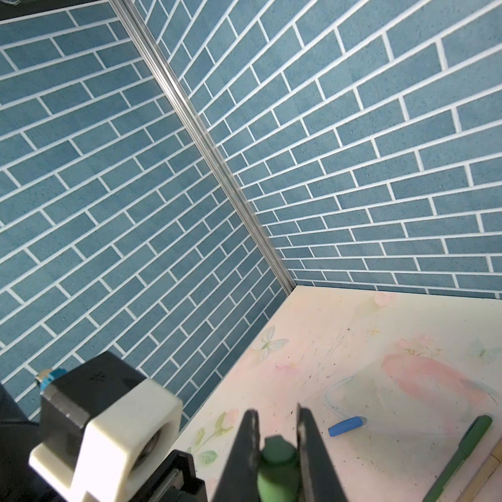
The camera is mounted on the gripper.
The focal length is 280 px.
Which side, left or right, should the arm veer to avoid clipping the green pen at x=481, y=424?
left
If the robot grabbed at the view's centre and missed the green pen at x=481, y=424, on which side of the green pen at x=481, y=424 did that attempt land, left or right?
left
